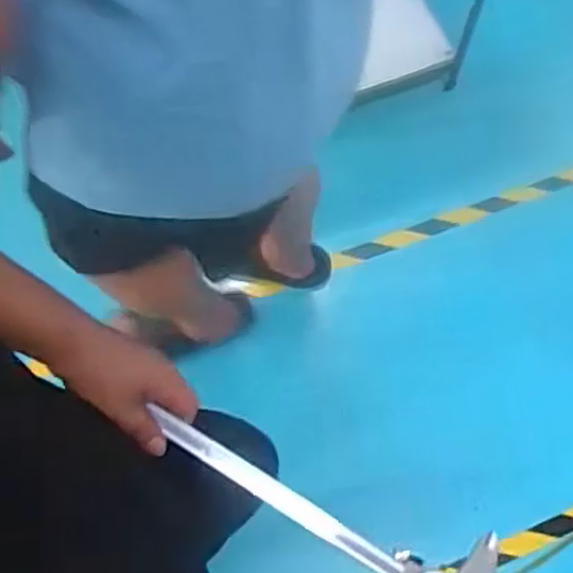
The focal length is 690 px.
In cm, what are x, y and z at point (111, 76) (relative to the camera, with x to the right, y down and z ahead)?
(-13.0, -15.9, 51.5)

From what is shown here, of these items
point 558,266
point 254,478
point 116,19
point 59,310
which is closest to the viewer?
point 116,19

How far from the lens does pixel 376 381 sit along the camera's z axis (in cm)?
140.9

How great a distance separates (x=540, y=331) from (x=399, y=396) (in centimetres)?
32.3

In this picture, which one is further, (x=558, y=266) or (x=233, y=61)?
(x=558, y=266)

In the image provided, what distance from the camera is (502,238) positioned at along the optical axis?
56.38 inches

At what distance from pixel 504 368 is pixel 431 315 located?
182 mm

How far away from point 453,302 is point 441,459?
1.046 feet

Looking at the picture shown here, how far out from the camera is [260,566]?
4.067ft

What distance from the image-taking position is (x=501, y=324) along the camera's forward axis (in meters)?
1.41

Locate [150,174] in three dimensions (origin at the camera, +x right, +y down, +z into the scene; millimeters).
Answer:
(-124, -104, 633)

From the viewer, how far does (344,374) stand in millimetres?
1417

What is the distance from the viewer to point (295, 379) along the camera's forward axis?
4.613 ft

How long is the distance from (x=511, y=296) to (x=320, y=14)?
1057mm

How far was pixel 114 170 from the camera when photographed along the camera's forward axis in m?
0.63

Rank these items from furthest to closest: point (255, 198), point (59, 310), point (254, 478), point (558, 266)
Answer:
point (558, 266), point (255, 198), point (254, 478), point (59, 310)

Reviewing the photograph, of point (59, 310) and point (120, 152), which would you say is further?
point (120, 152)

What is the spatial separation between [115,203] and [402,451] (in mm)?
861

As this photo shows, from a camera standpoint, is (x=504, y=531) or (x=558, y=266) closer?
(x=504, y=531)

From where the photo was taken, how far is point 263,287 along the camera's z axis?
1448 millimetres

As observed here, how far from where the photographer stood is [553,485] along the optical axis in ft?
4.27

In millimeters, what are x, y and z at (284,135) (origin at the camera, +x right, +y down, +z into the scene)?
(-1, -136, 603)

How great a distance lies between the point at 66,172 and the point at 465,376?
0.98 metres
